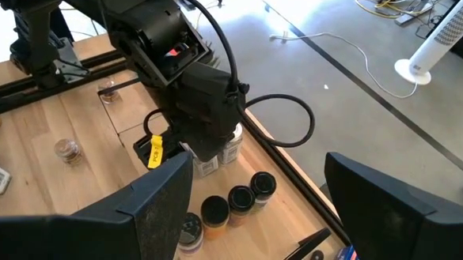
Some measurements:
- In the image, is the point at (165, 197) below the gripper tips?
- yes
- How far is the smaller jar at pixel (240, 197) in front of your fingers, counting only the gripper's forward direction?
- ~24.6 centimeters
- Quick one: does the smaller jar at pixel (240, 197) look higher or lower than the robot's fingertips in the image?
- lower
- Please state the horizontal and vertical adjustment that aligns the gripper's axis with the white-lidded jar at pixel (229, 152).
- 2.4 centimeters left, 19.1 centimeters down
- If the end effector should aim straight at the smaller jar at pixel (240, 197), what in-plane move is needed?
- 0.3 centimeters left, 20.8 centimeters down
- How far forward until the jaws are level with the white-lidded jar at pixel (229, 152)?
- ~36.6 centimeters
